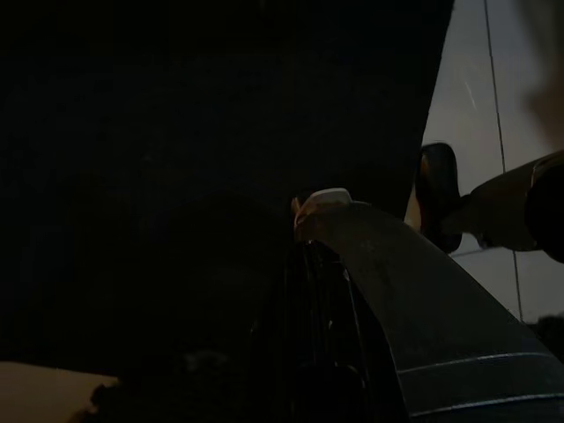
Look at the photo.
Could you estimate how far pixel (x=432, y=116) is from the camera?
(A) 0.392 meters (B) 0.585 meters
B
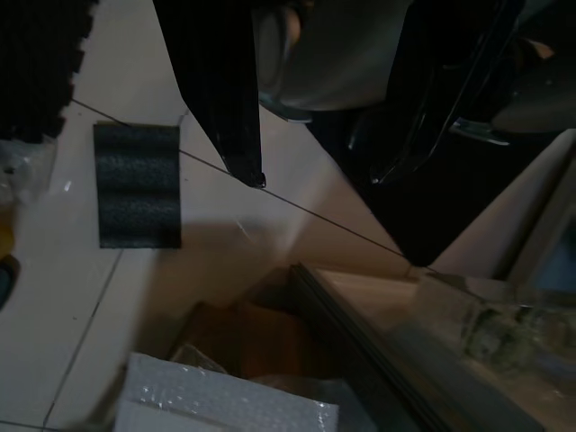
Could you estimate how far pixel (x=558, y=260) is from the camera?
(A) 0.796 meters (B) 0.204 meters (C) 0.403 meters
A
